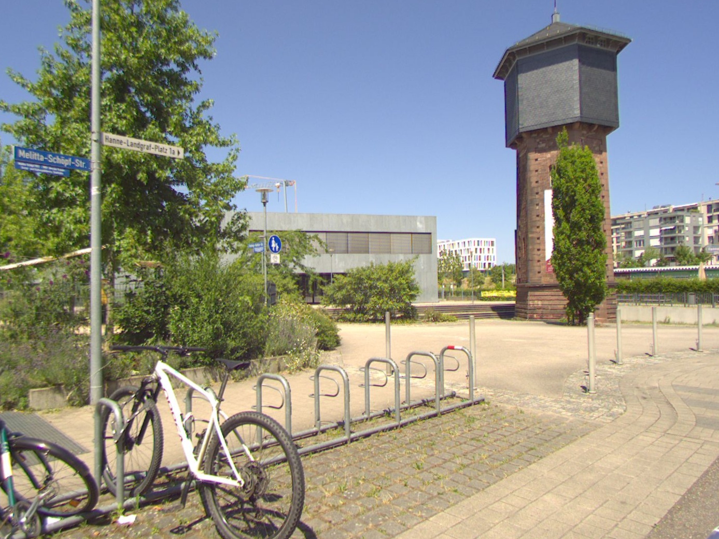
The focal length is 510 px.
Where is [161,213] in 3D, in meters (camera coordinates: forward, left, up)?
(10.16, 4.01, 1.09)

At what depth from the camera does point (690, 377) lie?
817cm

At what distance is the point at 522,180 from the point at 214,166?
2935 cm

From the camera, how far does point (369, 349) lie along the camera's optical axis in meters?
11.8

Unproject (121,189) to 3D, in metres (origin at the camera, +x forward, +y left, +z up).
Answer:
(10.38, 4.97, 1.61)

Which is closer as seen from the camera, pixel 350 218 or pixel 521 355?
pixel 521 355

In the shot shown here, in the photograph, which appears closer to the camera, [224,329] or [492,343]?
[224,329]

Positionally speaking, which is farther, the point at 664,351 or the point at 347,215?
the point at 347,215

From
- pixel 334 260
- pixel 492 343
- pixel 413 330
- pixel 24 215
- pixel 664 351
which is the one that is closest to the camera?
pixel 24 215

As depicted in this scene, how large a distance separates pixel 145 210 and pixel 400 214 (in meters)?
41.5

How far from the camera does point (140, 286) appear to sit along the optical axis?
25.6 feet

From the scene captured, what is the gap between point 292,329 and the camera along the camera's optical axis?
963 centimetres

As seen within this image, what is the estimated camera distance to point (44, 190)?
391 inches

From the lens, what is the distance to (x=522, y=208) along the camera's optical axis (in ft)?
120

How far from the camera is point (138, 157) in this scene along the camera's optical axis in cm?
920

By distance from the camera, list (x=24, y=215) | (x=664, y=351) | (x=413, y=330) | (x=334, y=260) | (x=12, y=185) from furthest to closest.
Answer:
(x=334, y=260), (x=413, y=330), (x=664, y=351), (x=24, y=215), (x=12, y=185)

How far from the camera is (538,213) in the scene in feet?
112

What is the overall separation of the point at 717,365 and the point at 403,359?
5346 millimetres

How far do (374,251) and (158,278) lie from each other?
41.9 metres

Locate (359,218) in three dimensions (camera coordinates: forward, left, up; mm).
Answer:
(48941, 57, 4611)

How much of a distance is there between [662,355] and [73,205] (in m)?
12.0

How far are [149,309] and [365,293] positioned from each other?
15400 millimetres

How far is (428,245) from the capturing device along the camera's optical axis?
5159 centimetres
